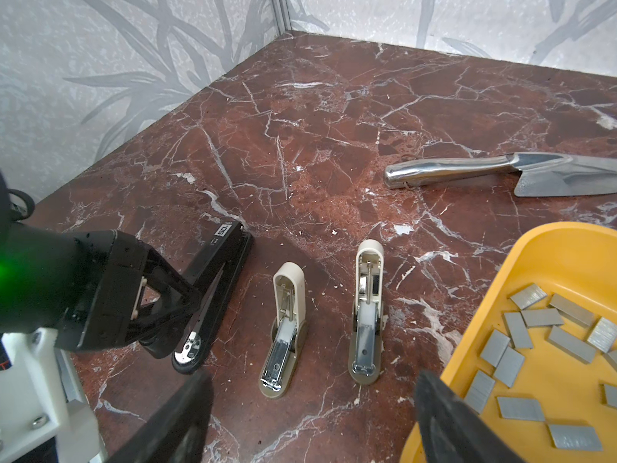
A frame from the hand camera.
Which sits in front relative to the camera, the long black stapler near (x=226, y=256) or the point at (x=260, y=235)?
the long black stapler near (x=226, y=256)
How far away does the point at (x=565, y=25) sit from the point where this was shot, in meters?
0.392 m
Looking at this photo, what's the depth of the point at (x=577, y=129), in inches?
12.8 in
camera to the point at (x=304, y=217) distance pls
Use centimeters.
33.3 cm
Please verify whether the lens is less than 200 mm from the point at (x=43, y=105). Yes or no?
no
